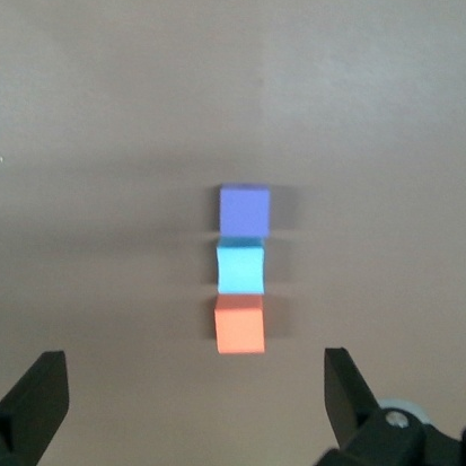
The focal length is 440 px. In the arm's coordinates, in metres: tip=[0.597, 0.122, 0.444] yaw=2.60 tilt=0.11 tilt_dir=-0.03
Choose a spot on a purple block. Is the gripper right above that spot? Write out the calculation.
Purple block: at (243, 201)
Where the gripper would land: (244, 191)
Gap right in the picture: about -0.002 m
Gap up in the picture: about -0.012 m
Picture right, in the arm's axes = (cos(yaw), sin(yaw)) = (cos(2.60), sin(2.60)) = (-0.857, 0.516)
Picture up, in the arm's axes = (-sin(yaw), cos(yaw)) = (-0.516, -0.857)
Move = gap right * picture right + gap up * picture up = -0.002 * (-0.857, 0.516) + (-0.012) * (-0.516, -0.857) = (0.008, 0.009) m
Goal = tip + move = (0.597, 0.122) + (0.008, 0.009) = (0.605, 0.131) m
Distance to move = sqrt(0.008^2 + 0.009^2) = 0.012 m
Lined up (within 0.02 m)? 0.012 < 0.02, so yes
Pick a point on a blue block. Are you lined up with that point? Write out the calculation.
Blue block: at (240, 256)
Where the gripper would land: (244, 191)
Gap right in the picture: about -0.005 m
Gap up in the picture: about -0.087 m
Picture right, in the arm's axes = (cos(yaw), sin(yaw)) = (cos(2.60), sin(2.60)) = (-0.857, 0.516)
Picture up, in the arm's axes = (-sin(yaw), cos(yaw)) = (-0.516, -0.857)
Move = gap right * picture right + gap up * picture up = -0.005 * (-0.857, 0.516) + (-0.087) * (-0.516, -0.857) = (0.049, 0.072) m
Goal = tip + move = (0.597, 0.122) + (0.049, 0.072) = (0.646, 0.194) m
Distance to move = sqrt(0.049^2 + 0.072^2) = 0.087 m
Lined up (within 0.02 m)? 0.087 >= 0.02, so no
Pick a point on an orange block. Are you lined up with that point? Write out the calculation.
Orange block: at (238, 313)
Where the gripper would land: (244, 191)
Gap right in the picture: about -0.008 m
Gap up in the picture: about -0.163 m
Picture right, in the arm's axes = (cos(yaw), sin(yaw)) = (cos(2.60), sin(2.60)) = (-0.857, 0.516)
Picture up, in the arm's axes = (-sin(yaw), cos(yaw)) = (-0.516, -0.857)
Move = gap right * picture right + gap up * picture up = -0.008 * (-0.857, 0.516) + (-0.163) * (-0.516, -0.857) = (0.091, 0.136) m
Goal = tip + move = (0.597, 0.122) + (0.091, 0.136) = (0.688, 0.258) m
Distance to move = sqrt(0.091^2 + 0.136^2) = 0.164 m
Lined up (within 0.02 m)? 0.164 >= 0.02, so no
